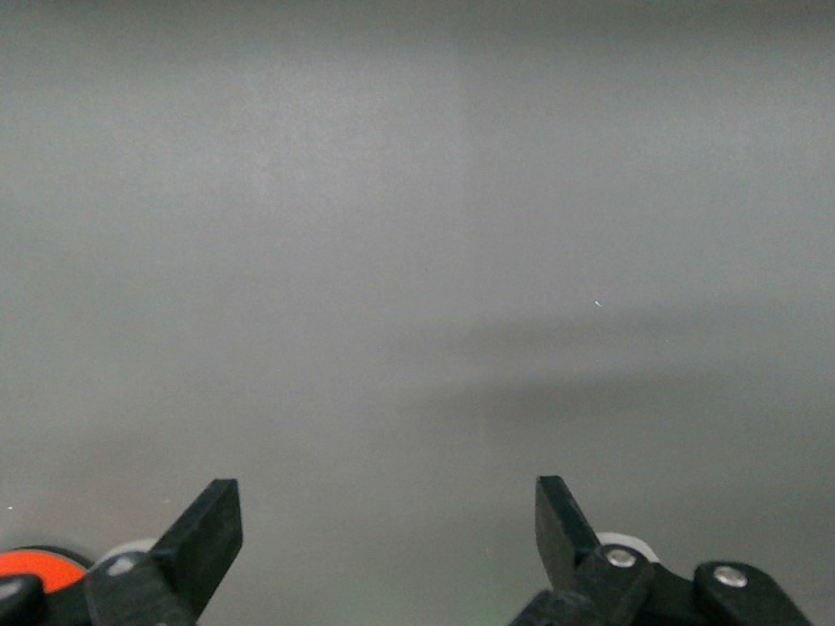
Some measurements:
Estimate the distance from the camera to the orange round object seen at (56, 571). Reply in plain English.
The distance from the camera to the orange round object seen at (56, 571) is 578 mm.
